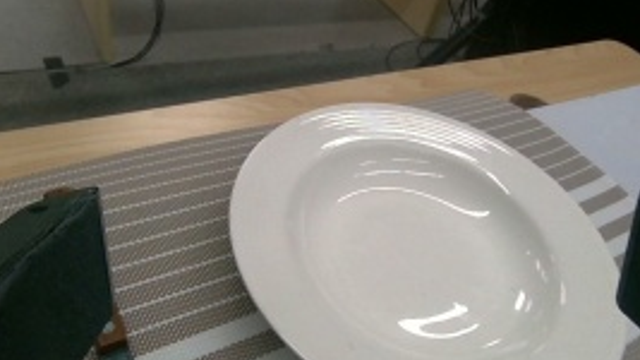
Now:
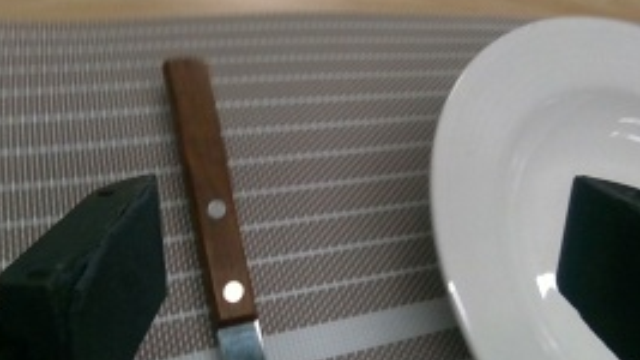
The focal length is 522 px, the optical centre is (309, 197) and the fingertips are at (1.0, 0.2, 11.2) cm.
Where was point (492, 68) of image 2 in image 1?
[271, 149]
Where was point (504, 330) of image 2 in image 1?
[291, 303]
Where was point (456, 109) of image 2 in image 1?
[246, 179]
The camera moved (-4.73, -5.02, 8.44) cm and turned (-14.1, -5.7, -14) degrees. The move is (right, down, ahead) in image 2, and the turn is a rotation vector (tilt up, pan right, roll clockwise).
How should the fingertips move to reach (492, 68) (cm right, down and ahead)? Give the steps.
Match in image 1: (271, 149)
Lens distortion: small
With the camera's turn undone = (271, 149) rotated by (14.1, 5.7, 14) degrees = (352, 13)
Parallax in x = 352 - 492 = -140 px
Pixels from centre = 352 - 309 = 43 px
Depth = (focal length · move right - pixels from centre · move ahead) / parallax = (522 · (-4.73) - 43 · 8.44) / (-140) = (-2469.06 - 362.92) / (-140) = -2831.98 / (-140) = 20.2 cm
Right of the camera = (x - centre x) · depth / focal length = (492 - 309) · 20.2 / 522 = 7.1 cm
Down from the camera = (y - centre y) · depth / focal length = (68 - 197) · 20.2 / 522 = -5.0 cm
From the fingertips = (right, down, depth) - fingertips = (7.1, -5.0, 20.2) - (1.0, 0.2, 11.2) = (6.1, -5.2, 9.0) cm
Between the fingers? no
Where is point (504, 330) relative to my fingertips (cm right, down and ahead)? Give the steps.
Match in image 1: (291, 303)
Lens distortion: small
With the camera's turn undone = (291, 303) rotated by (14.1, 5.7, 14) degrees = (333, 173)
Parallax in x = 333 - 504 = -171 px
Pixels from centre = 333 - 309 = 24 px
Depth = (focal length · move right - pixels from centre · move ahead) / parallax = (522 · (-4.73) - 24 · 8.44) / (-171) = (-2469.06 - 202.56) / (-171) = -2671.62 / (-171) = 15.6 cm
Right of the camera = (x - centre x) · depth / focal length = (504 - 309) · 15.6 / 522 = 5.8 cm
Down from the camera = (y - centre y) · depth / focal length = (330 - 197) · 15.6 / 522 = 4.0 cm
From the fingertips = (right, down, depth) - fingertips = (5.8, 4.0, 15.6) - (1.0, 0.2, 11.2) = (4.8, 3.8, 4.4) cm
Between the fingers? no
